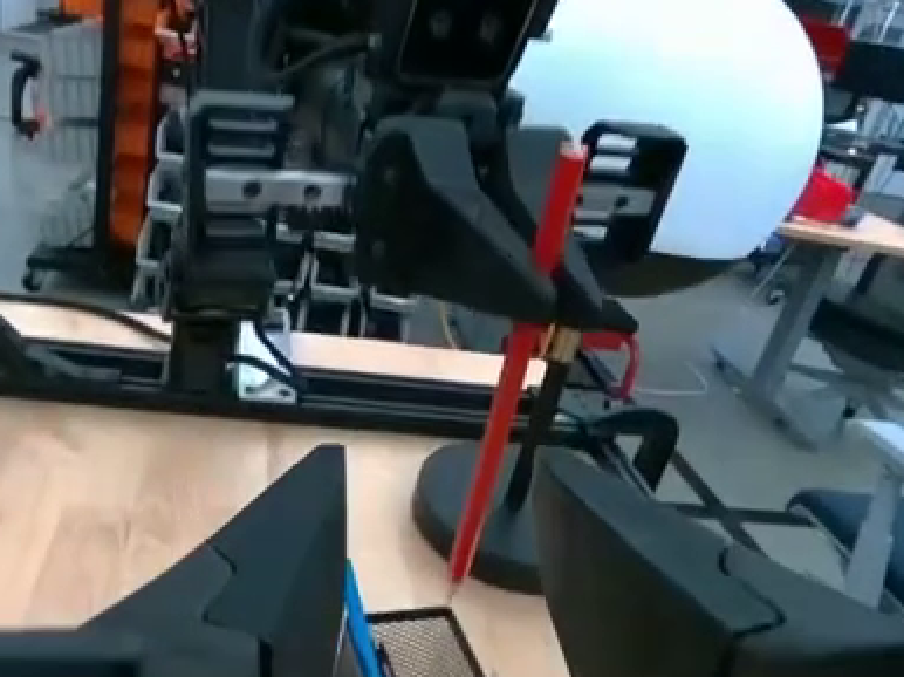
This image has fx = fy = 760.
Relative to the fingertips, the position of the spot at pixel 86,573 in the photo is lower.
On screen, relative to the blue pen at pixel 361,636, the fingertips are higher.
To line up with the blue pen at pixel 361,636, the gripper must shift left.
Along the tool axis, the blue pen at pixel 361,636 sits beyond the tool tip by 6 in.
